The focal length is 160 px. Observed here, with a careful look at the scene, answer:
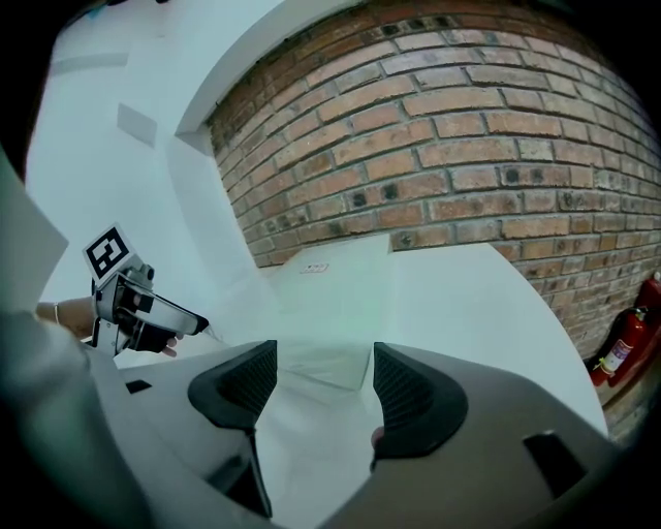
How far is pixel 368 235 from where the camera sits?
0.389m

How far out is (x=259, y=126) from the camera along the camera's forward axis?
1.196ft

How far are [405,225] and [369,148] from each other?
7.73 inches

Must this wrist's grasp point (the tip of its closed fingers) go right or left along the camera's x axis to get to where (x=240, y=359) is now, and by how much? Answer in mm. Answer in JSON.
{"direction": "left", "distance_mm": 36}

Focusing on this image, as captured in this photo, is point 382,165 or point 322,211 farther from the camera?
point 322,211

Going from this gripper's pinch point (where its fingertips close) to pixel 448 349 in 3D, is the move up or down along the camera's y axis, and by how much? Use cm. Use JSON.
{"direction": "down", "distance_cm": 4.6}

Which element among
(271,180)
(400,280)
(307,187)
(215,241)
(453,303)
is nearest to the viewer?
(453,303)

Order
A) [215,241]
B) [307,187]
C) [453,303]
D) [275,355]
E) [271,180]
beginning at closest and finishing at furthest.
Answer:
1. [275,355]
2. [453,303]
3. [307,187]
4. [271,180]
5. [215,241]

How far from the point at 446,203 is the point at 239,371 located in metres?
0.411

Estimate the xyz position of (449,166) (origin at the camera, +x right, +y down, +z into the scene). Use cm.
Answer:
(25.2, -20.0, 24.4)

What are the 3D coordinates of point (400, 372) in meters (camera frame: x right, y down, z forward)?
(0.034, 0.051, 0.060)

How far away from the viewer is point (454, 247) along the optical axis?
11.82 inches

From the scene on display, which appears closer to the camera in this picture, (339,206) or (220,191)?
(339,206)

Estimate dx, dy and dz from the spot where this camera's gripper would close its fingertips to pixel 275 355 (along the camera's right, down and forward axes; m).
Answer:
(-0.026, 0.005, -0.021)

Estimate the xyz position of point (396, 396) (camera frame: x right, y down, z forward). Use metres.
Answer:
(0.033, 0.064, 0.058)

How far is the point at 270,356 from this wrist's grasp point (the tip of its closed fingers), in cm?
3.7

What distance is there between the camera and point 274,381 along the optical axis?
8.1 centimetres

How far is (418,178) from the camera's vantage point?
28.3cm

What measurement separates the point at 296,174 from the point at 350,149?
16.2 cm

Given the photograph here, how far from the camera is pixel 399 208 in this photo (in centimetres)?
32.9

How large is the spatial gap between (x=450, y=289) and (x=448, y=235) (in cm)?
16.2

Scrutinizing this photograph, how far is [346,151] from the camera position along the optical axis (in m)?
0.319

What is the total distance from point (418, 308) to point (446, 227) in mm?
217

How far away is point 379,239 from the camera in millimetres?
310

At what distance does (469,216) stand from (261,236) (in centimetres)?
63.0

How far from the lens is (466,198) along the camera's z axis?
0.833ft

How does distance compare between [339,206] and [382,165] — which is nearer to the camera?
[382,165]
